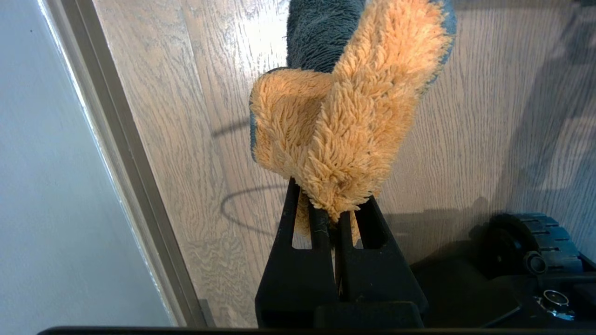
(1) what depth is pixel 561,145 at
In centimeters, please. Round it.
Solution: Maybe 48 cm.
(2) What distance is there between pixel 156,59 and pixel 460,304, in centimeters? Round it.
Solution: About 53 cm apart.
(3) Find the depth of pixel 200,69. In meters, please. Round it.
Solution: I'd say 0.43 m.
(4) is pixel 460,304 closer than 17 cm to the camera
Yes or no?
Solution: No
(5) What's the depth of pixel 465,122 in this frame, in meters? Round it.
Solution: Close to 0.46 m.
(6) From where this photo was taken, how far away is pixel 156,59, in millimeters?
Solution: It's about 427 mm away.
